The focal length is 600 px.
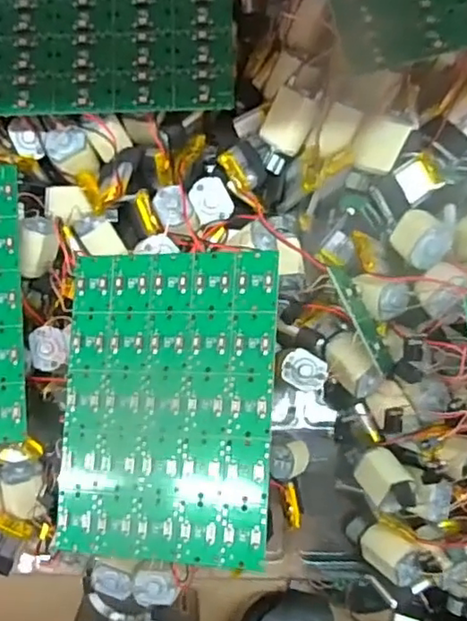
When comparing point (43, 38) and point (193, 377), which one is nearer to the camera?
point (193, 377)

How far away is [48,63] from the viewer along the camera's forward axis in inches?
10.97

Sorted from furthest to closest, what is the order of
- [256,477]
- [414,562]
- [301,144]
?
[301,144], [414,562], [256,477]

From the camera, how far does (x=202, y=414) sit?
246 mm

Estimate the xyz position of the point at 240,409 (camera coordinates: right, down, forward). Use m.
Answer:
(0.002, 0.041, 0.244)

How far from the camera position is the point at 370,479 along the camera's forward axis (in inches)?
11.09

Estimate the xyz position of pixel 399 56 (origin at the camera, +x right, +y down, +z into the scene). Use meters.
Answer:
(0.069, -0.105, 0.289)

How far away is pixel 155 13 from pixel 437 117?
13.6cm

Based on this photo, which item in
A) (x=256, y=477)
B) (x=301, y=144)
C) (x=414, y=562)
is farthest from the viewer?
(x=301, y=144)

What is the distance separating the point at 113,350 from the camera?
0.854ft

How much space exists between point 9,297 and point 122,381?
65 mm

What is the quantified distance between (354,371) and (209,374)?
0.219ft

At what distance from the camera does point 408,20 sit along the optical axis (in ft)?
0.952

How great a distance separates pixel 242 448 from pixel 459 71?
7.81 inches

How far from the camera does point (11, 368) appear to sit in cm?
25.7

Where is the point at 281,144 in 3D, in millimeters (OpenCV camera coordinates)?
(21, -75, 303)

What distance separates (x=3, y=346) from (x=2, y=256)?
0.043 metres

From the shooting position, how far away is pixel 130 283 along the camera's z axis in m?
0.266

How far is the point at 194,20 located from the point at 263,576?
32.7cm

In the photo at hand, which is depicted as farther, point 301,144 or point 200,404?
point 301,144

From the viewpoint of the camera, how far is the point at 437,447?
280 millimetres

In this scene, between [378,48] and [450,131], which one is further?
[450,131]

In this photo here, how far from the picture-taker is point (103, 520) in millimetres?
241
